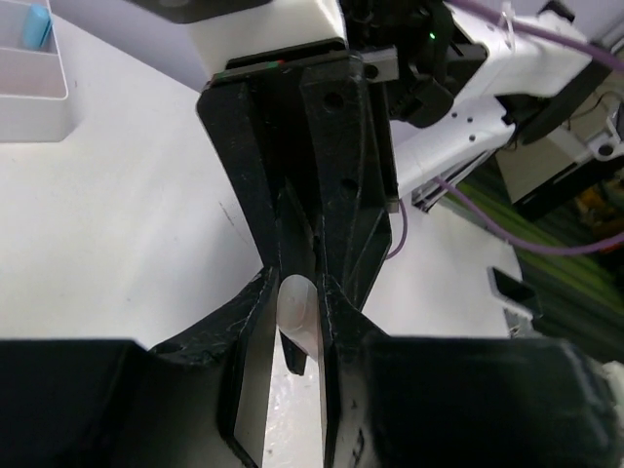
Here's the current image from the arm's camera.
Depth estimate for point <325, 57>, please. (in centimeters) Use a full sentence. -> The depth at point <325, 57> is 13.9 cm.
Point <237, 136> — depth (centimeters)? Use a full sentence. -> Seen from the camera, point <237, 136> lies at a depth of 14.8 cm.
Give the depth of point <365, 259> relative to the camera. (in centimeters) Use a full sentence. -> The depth of point <365, 259> is 19.2 cm.
Estimate the camera's range to point <136, 205>. (in centimeters) Use a full sentence. -> The z-distance from the camera to point <136, 205> is 48.1 cm.
I want to know how far point <597, 78> is from the camera. (in centimeters) Use a full sentence. -> Along the camera's viewing axis, point <597, 78> is 36.7 cm out.
Estimate depth: point <27, 154>. (in centimeters) Use a full sentence. -> The depth of point <27, 154> is 44.4 cm.
